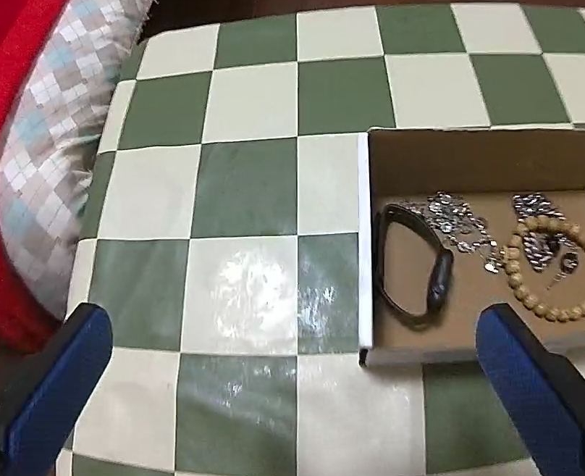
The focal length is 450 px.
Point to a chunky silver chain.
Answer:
(535,207)

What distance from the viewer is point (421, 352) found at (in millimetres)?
204

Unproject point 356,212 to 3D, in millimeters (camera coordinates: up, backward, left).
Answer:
(17, -304, -44)

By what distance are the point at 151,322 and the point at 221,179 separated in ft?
0.384

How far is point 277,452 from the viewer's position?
0.249 m

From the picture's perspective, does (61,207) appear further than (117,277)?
Yes

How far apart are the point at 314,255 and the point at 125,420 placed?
17.1cm

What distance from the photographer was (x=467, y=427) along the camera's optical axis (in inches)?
9.43

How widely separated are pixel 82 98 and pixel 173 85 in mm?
109

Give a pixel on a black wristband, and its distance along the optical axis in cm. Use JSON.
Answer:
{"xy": [415, 265], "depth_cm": 28.2}

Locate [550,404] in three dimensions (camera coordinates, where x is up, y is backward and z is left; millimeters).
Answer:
(-36, -75, -52)

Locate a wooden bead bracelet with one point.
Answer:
[560, 265]

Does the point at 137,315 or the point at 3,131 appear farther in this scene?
the point at 3,131

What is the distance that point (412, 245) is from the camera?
0.287 m

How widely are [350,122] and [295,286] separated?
0.135 metres

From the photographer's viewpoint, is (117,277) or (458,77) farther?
(458,77)

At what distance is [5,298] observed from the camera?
1.264 ft

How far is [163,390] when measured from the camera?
27.2 cm

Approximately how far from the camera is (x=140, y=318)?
0.959 feet

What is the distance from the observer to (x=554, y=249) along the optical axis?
0.268 metres
